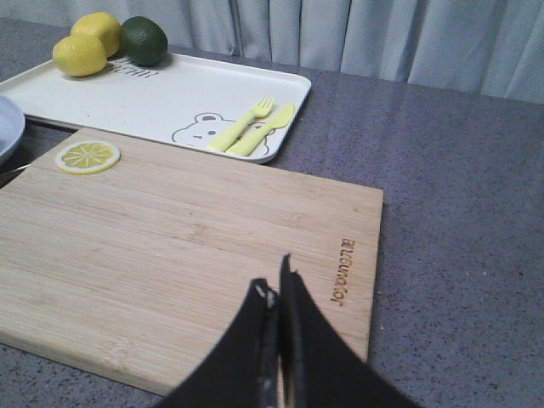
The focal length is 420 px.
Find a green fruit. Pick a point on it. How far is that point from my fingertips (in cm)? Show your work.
Where the fingertips would meet: at (280, 309), depth ≈ 11.7 cm
Green fruit: at (144, 42), depth ≈ 62.0 cm
Ahead = object depth − fingertip depth = 62.0 − 11.7 = 50.3 cm
Right of the fingertips ≈ -18.6 cm
Down from the fingertips ≈ -25.6 cm
Straight-line distance = √(ahead² + right² + down²) = √(50.3² + (-18.6)² + (-25.6)²) = 59.4 cm
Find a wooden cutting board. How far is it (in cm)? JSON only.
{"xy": [131, 261], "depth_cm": 31.0}
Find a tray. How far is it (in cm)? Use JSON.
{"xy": [180, 102], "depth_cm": 56.8}
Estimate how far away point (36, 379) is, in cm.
25.1
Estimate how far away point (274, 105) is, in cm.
58.2
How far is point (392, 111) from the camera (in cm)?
60.4
